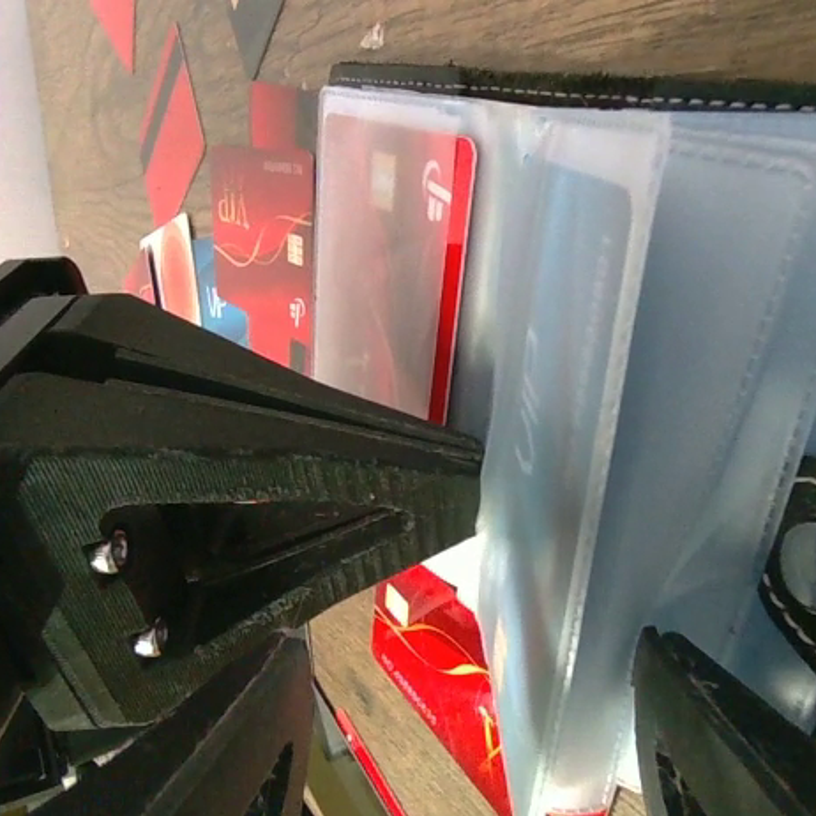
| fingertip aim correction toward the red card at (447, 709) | Left: 0.006 meters, down: 0.065 meters. |
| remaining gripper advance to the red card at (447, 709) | 0.053 meters. |
